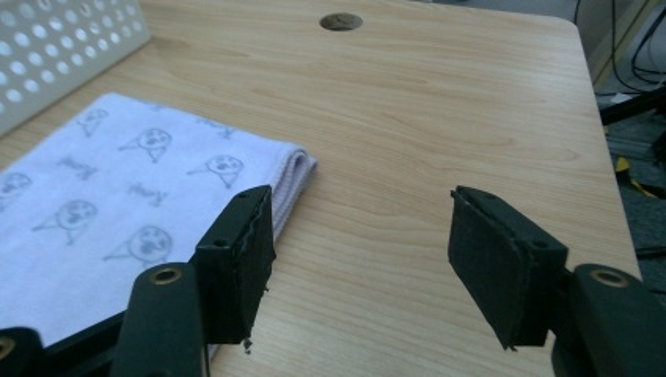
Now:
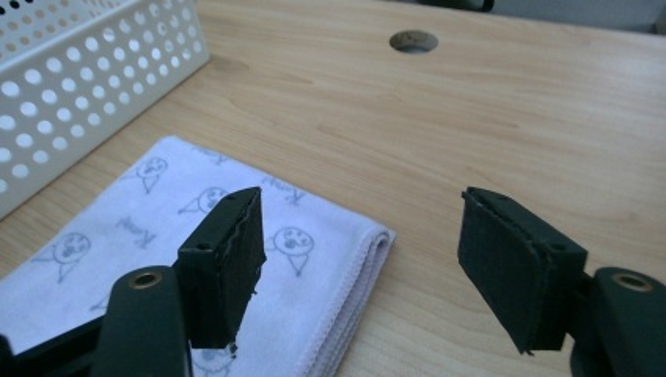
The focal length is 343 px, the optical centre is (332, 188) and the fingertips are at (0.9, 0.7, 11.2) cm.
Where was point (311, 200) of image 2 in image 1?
[241, 135]
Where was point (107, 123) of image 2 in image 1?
[45, 92]
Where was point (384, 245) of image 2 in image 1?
[302, 162]
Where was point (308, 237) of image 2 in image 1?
[238, 162]
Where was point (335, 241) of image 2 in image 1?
[260, 161]
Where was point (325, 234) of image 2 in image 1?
[253, 158]
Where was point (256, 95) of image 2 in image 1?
[196, 67]
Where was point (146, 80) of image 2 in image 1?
[86, 53]
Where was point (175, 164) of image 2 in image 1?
[115, 112]
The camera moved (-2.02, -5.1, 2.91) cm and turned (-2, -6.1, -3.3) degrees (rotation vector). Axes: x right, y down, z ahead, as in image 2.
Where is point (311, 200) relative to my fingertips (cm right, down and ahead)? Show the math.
Same point in image 1: (241, 135)
Lens distortion: small
With the camera's turn undone = (241, 135) rotated by (2, 6.1, 3.3) degrees = (282, 120)
Disparity in y = 120 - 200 = -80 px
Pixels from centre = 120 - 188 = -68 px
Depth = (focal length * move down - pixels from centre * move ahead) / disparity = (343 * (-5.1) - (-68) * 2.91) / (-80) = (-1749.3 - (-197.88)) / (-80) = -1551.42 / (-80) = 19.4 cm
Right of the camera = (x - centre x) * depth / focal length = (311 - 332) * 19.4 / 343 = -1.2 cm
Down from the camera = (y - centre y) * depth / focal length = (200 - 188) * 19.4 / 343 = 0.7 cm
Offset = (right, down, depth) - fingertips = (-1.2, 0.7, 19.4) - (0.9, 0.7, 11.2) = (-2.1, 0.0, 8.2) cm
Between the fingers? no
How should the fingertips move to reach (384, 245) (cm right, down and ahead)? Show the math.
Same point in image 1: (302, 162)
Lens distortion: small
With the camera's turn undone = (302, 162) rotated by (2, 6.1, 3.3) degrees = (340, 149)
Disparity in y = 149 - 245 = -96 px
Pixels from centre = 149 - 188 = -39 px
Depth = (focal length * move down - pixels from centre * move ahead) / disparity = (343 * (-5.1) - (-39) * 2.91) / (-96) = (-1749.3 - (-113.49)) / (-96) = -1635.81 / (-96) = 17.0 cm
Right of the camera = (x - centre x) * depth / focal length = (384 - 332) * 17.0 / 343 = 2.6 cm
Down from the camera = (y - centre y) * depth / focal length = (245 - 188) * 17.0 / 343 = 2.8 cm
Offset = (right, down, depth) - fingertips = (2.6, 2.8, 17.0) - (0.9, 0.7, 11.2) = (1.7, 2.1, 5.8) cm
Between the fingers? no
